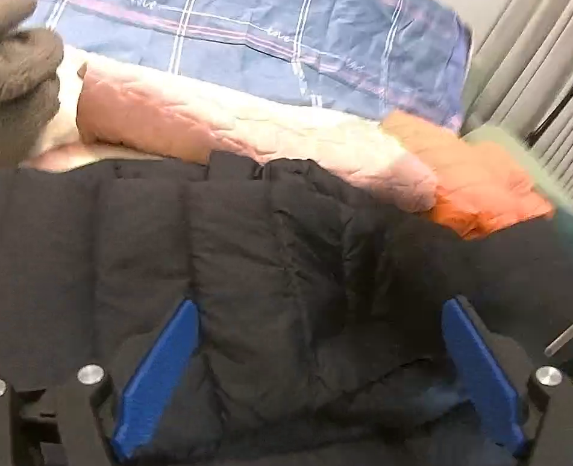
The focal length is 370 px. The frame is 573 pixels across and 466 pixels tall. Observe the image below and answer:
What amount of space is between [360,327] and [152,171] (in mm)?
187

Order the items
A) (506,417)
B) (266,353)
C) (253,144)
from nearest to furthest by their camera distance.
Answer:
(506,417)
(266,353)
(253,144)

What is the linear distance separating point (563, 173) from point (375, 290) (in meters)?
1.30

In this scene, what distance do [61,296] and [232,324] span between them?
0.10 m

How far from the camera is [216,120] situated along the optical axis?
0.34m

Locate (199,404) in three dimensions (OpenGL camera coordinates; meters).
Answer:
(-0.046, -0.089, -0.173)

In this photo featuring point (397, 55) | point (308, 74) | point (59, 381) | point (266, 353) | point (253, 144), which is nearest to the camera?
point (59, 381)

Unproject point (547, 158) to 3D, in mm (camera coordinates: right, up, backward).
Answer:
(995, 266, -1136)

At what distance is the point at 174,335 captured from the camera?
0.338 feet

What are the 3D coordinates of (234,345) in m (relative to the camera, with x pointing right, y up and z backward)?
(-0.028, -0.060, -0.190)

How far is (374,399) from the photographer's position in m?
0.19

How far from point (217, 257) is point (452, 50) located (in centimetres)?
131.3

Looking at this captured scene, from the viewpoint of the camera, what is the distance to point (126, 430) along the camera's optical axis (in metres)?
0.07

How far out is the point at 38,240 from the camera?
7.47 inches

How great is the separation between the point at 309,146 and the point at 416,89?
0.90 meters

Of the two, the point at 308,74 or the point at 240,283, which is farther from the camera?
the point at 308,74

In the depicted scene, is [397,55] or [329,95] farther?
[397,55]

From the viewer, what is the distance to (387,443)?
0.20 m

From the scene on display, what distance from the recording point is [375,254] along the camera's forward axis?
23.6 centimetres

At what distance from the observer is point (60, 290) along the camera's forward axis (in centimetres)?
17.8

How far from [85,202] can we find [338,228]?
0.17 metres

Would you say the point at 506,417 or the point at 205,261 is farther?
the point at 205,261

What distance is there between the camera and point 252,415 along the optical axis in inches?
6.82
